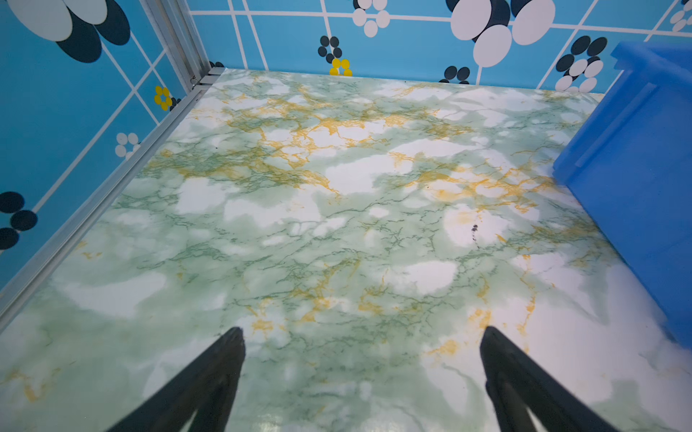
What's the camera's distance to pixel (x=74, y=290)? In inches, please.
Roughly 6.7 inches from the viewpoint.
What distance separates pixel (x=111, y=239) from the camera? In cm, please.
About 19.4 centimetres from the camera.
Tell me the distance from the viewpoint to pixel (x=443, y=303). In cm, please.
I'd say 17.7 centimetres.
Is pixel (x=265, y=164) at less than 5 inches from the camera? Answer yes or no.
no
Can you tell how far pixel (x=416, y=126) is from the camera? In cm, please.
The depth is 30.0 centimetres.
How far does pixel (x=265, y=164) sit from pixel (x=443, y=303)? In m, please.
The distance is about 0.204 metres.
